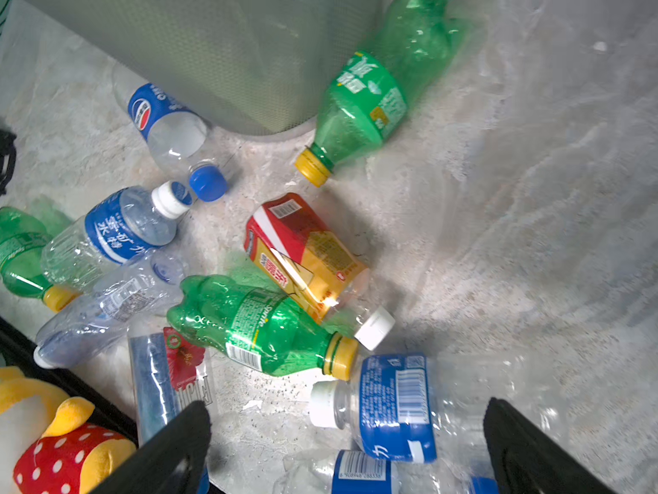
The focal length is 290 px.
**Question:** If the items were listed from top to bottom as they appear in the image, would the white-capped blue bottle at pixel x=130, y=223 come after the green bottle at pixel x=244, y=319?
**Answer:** No

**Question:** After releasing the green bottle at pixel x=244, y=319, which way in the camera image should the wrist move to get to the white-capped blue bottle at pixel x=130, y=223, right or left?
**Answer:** Left

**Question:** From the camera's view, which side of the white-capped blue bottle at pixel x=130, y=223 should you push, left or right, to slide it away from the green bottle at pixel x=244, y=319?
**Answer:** Right

